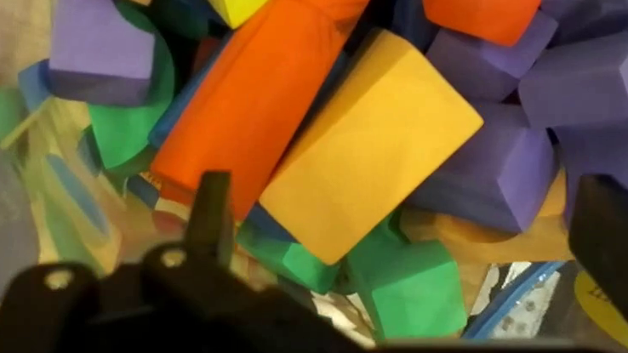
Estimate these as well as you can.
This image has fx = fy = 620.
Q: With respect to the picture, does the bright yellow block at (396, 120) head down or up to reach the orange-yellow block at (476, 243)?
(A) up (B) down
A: B
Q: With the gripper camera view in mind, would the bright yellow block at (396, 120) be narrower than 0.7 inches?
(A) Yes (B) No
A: B
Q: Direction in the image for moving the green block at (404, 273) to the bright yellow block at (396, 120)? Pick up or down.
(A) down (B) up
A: B
